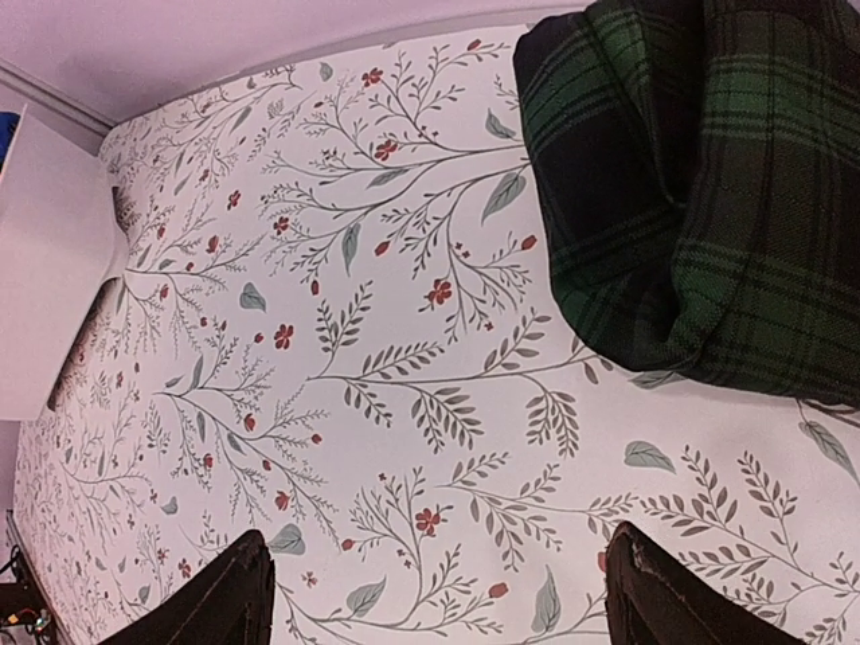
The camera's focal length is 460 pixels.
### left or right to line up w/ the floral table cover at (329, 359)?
left

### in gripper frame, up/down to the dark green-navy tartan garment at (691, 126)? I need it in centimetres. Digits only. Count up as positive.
9.2

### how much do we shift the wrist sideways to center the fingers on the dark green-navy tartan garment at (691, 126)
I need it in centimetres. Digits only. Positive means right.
9.5

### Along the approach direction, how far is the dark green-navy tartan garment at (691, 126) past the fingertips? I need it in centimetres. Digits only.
9.6

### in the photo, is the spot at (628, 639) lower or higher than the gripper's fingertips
lower

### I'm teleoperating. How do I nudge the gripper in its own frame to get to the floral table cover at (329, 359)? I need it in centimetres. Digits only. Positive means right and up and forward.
(-5.8, -4.0, 15.8)

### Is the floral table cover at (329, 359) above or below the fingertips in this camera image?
above

